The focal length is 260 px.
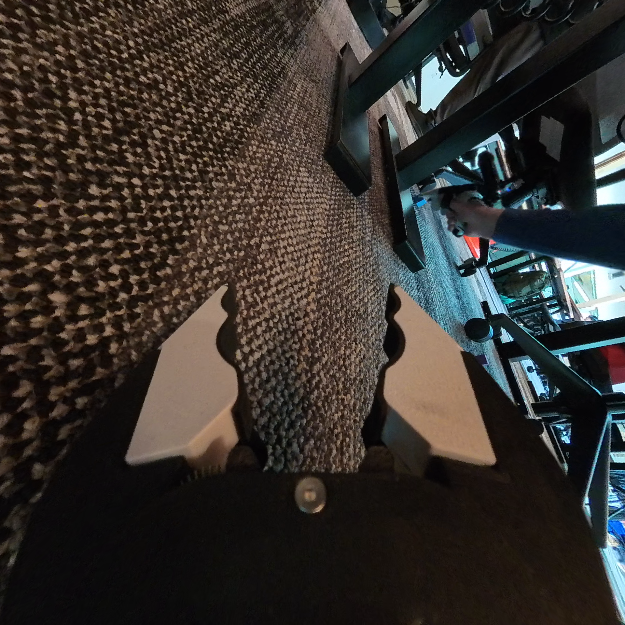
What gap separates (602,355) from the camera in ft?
6.66

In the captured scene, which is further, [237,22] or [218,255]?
[237,22]

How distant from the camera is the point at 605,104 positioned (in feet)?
3.29

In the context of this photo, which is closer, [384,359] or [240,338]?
[240,338]

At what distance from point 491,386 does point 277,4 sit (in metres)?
0.61

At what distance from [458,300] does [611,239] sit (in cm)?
36.0

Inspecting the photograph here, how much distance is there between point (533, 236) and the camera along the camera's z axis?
1.838 ft

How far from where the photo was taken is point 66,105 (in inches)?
4.69

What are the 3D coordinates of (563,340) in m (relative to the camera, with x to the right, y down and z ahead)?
(1.013, 0.115, 1.058)

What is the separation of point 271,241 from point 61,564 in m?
0.18

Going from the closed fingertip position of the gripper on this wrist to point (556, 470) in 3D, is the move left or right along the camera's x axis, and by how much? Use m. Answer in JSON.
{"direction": "right", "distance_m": 0.052}

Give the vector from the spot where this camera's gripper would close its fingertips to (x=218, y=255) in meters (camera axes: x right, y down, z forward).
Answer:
(-0.056, -0.018, 0.005)

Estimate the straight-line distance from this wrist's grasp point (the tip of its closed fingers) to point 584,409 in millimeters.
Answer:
907

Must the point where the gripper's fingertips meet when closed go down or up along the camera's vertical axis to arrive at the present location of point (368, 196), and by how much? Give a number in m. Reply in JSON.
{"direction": "up", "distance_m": 0.181}

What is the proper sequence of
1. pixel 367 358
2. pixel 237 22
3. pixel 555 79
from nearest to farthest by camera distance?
pixel 367 358 → pixel 237 22 → pixel 555 79

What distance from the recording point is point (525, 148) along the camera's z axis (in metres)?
0.98

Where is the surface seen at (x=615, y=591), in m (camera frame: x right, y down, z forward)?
(0.925, 0.853, 0.802)

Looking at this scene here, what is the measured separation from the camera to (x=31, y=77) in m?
0.11

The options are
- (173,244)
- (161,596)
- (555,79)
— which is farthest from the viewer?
(555,79)

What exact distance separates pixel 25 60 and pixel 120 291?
10.8cm

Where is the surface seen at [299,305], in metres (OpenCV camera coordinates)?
(-0.010, -0.006, 0.200)

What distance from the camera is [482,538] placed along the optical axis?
44 millimetres

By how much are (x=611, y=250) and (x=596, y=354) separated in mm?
2370

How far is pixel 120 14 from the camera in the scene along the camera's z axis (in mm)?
160

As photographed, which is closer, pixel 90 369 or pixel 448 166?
pixel 90 369

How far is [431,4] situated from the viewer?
38.3 cm

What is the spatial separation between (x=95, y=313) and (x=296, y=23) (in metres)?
0.61
